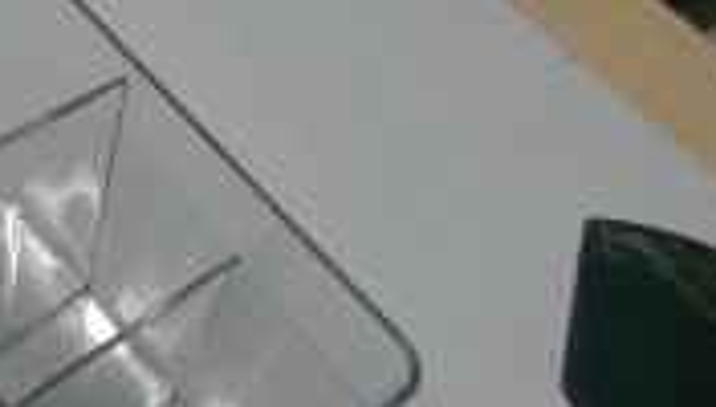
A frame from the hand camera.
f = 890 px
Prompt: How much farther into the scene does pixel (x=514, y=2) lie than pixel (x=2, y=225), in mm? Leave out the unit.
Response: 166

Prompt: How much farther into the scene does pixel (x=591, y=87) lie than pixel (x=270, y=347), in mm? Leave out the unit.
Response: 110

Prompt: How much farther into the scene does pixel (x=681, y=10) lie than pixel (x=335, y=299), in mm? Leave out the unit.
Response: 1390

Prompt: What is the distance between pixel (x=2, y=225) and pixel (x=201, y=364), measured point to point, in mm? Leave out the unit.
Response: 74

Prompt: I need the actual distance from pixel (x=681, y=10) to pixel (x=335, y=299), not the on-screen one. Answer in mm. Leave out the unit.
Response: 1513

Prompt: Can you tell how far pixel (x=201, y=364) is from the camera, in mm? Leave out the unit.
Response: 252

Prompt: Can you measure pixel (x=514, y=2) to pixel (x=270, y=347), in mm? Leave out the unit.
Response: 225

